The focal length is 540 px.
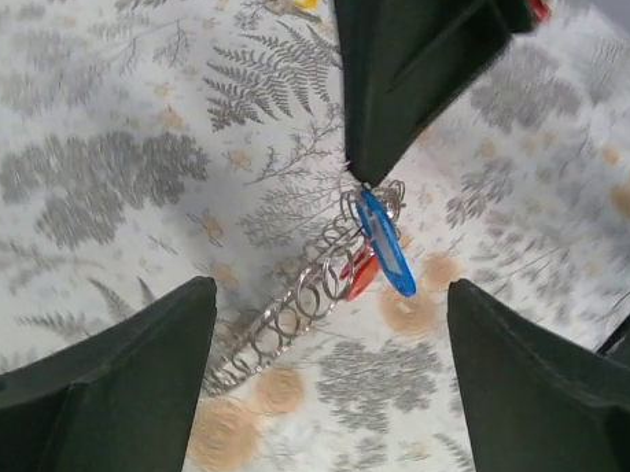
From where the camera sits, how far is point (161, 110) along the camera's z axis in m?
0.397

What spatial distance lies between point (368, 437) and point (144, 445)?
243mm

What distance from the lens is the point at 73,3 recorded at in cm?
42.8

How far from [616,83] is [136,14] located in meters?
0.496

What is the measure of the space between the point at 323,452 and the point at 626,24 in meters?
0.681

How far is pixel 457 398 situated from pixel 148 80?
31.9 centimetres

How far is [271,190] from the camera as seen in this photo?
0.387 metres

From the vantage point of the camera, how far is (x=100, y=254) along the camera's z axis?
0.334 meters

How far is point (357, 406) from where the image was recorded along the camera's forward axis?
32.5 cm

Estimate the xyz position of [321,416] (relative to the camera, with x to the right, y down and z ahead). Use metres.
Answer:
(0.004, 0.106, 0.318)

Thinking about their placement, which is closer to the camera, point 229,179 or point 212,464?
point 212,464

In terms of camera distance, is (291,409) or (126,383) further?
(291,409)

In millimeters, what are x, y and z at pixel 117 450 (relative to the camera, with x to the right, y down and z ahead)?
(-31, 34, 86)

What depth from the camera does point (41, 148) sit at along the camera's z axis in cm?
35.9

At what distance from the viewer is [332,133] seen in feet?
1.403

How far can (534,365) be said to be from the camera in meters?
0.086

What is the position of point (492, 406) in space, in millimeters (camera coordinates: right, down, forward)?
(36, 34, 107)

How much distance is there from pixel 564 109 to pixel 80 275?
0.461m

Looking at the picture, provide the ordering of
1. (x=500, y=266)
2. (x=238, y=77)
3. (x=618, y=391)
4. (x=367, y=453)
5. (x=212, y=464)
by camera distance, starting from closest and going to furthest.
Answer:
(x=618, y=391)
(x=212, y=464)
(x=367, y=453)
(x=500, y=266)
(x=238, y=77)

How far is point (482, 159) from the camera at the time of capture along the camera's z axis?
455mm

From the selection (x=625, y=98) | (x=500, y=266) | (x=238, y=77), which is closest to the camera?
(x=500, y=266)

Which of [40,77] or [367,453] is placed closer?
[367,453]

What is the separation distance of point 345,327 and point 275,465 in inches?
3.70
